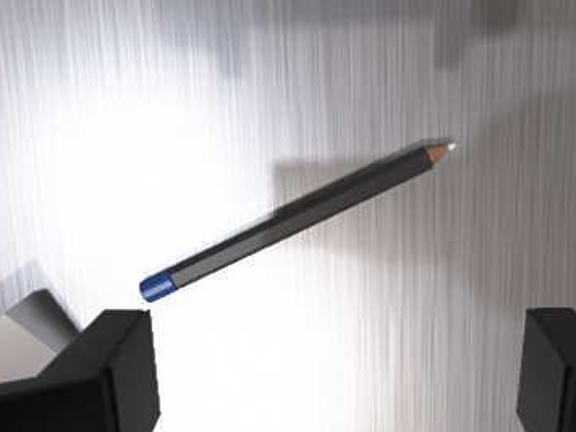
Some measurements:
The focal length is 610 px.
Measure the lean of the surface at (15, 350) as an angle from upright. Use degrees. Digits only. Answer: 69
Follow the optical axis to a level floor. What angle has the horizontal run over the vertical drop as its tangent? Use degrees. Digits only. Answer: 9
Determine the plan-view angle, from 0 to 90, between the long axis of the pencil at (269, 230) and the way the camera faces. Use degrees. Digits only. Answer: 69
